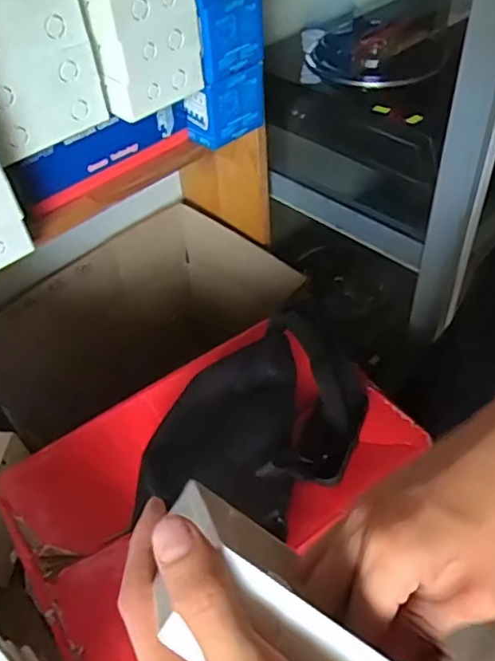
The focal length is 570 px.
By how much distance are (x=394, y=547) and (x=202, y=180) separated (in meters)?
0.808

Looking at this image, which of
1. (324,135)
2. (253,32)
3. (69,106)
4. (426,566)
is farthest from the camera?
(324,135)

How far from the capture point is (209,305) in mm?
1078

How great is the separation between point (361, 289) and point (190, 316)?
373 mm

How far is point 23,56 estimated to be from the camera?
50.9cm

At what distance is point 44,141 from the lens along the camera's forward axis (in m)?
0.565

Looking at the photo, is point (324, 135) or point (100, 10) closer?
point (100, 10)

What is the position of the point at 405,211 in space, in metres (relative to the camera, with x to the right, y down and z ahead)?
(0.215, -0.162, 0.779)

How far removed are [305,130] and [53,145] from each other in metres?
0.402

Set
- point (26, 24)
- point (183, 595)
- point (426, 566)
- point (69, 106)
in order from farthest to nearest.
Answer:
1. point (69, 106)
2. point (26, 24)
3. point (426, 566)
4. point (183, 595)

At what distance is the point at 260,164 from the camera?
31.67 inches

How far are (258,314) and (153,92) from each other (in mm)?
522

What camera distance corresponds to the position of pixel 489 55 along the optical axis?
54.1 centimetres

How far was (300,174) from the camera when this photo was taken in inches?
34.79

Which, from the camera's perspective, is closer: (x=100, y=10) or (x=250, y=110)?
(x=100, y=10)

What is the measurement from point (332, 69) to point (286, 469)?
1.917ft

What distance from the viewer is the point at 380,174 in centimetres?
78.1

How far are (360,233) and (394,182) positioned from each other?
0.270 ft

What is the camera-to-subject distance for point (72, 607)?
479 mm

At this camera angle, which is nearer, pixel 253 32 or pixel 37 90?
pixel 37 90

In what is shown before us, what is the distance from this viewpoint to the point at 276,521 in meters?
0.472

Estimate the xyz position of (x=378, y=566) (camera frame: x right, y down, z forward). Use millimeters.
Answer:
(55, 99, 250)

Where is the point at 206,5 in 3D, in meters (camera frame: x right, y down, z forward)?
(-0.043, -0.343, 0.584)
